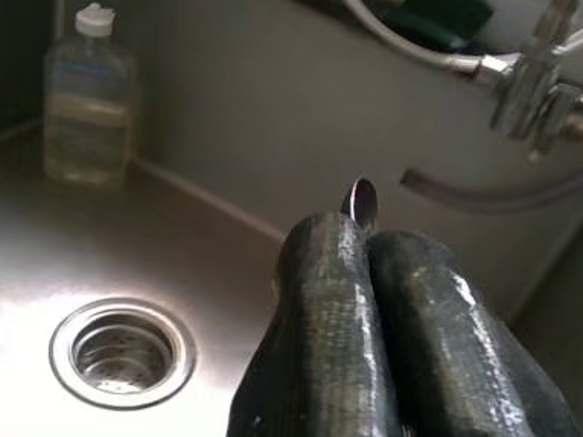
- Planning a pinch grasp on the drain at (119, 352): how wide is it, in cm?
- about 10.3 cm
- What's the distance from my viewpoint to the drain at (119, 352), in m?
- about 0.473 m
